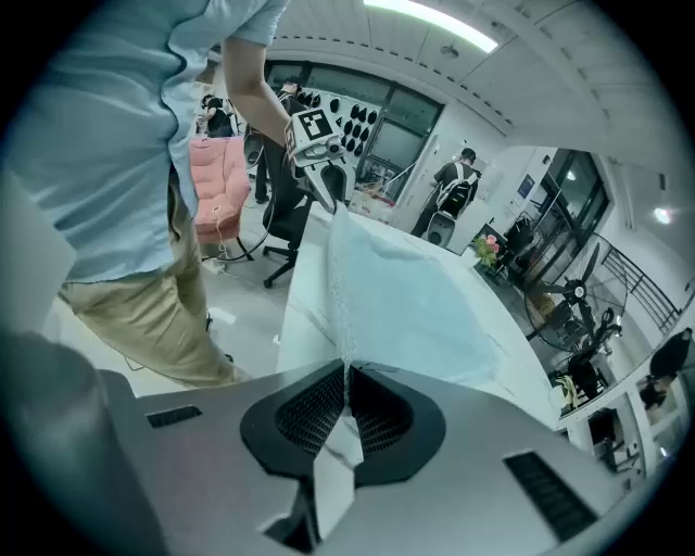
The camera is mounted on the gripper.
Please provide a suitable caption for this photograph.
A gripper's-eye view of a pale blue cloth held over a white table in a busy indoor workspace.
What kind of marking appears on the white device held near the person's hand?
The device bears a black and white square marker with a blocky pattern.
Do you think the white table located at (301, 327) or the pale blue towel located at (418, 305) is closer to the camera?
the white table
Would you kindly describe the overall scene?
A wide, circular view shows an indoor workspace in which a person in a blue shirt and tan trousers stands beside a table, using a hand-held device to grip a piece of fabric. A pink chair, a large fan and several other people are visible in the background. A bright strip light is mounted overhead.
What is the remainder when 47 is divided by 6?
The remainder is 5, since 6 multiplied by 7 is 42.
